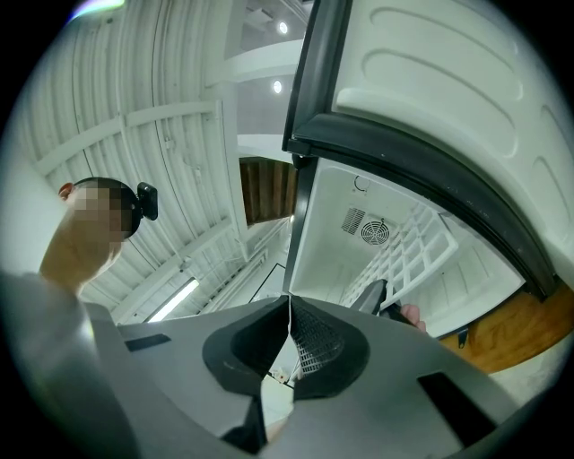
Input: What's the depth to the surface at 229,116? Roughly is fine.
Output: That's 118 centimeters.
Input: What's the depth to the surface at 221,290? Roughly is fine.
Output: That's 265 centimeters.
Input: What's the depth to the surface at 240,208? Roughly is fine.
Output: That's 206 centimeters.
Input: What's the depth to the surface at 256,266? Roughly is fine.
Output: That's 325 centimeters.
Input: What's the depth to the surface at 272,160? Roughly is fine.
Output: That's 211 centimeters.
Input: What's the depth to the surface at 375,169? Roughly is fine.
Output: That's 9 centimeters.
